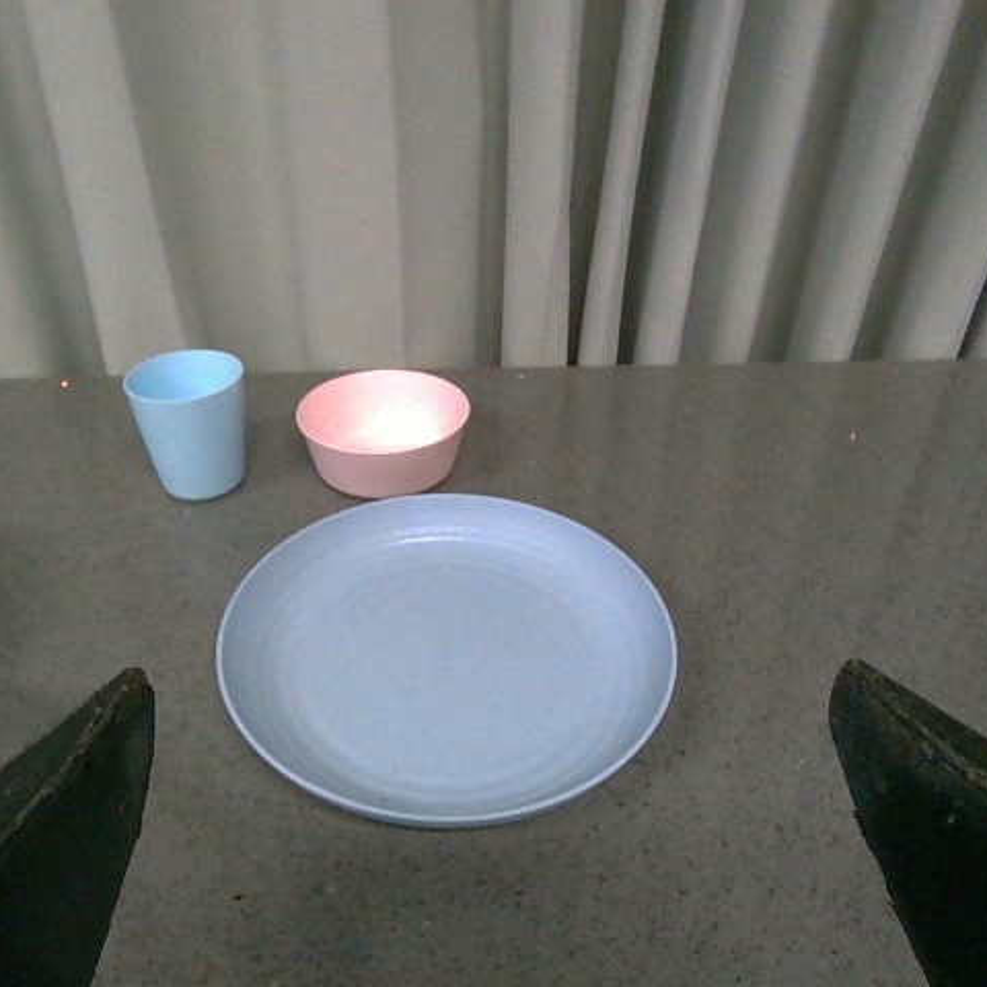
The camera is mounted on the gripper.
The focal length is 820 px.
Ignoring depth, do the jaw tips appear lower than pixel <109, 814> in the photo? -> no
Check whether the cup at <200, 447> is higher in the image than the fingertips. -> yes
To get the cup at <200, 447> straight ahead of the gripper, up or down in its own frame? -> down
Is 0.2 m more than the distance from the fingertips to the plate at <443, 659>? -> no
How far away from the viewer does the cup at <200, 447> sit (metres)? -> 0.517 m
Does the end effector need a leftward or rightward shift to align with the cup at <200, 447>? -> left
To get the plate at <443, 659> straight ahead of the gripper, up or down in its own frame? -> down
